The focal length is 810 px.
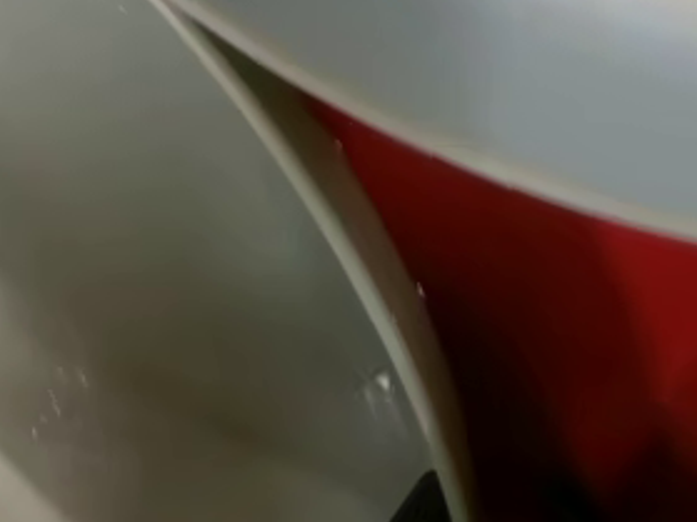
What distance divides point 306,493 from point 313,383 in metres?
0.02

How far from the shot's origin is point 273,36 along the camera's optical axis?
0.08 m

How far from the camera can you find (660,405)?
0.08 metres

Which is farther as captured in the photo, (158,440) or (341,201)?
(158,440)

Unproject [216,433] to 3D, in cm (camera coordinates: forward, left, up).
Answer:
(11.1, 1.6, -2.2)

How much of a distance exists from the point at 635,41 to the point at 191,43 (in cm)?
4.5

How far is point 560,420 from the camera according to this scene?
8.9cm

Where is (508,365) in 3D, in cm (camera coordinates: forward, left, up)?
(9.0, -1.8, -1.2)

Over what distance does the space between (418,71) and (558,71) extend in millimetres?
13

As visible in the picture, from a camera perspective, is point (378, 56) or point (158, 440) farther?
point (158, 440)

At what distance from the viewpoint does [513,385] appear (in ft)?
0.30

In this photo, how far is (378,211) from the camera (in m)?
0.09

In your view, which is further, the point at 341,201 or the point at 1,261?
the point at 1,261

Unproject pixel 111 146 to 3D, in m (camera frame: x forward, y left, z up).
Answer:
(0.100, 0.027, 0.013)

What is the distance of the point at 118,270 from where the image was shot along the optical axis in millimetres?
108

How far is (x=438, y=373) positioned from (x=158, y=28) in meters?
0.05

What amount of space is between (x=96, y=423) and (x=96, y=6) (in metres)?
0.06

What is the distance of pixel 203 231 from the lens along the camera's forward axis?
0.323 feet

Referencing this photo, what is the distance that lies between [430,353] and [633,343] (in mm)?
22

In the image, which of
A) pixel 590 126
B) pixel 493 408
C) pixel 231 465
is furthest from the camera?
pixel 231 465

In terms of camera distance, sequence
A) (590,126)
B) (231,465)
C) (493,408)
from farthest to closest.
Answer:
(231,465), (493,408), (590,126)

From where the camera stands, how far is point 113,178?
0.10 meters

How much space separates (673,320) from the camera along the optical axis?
0.258 ft
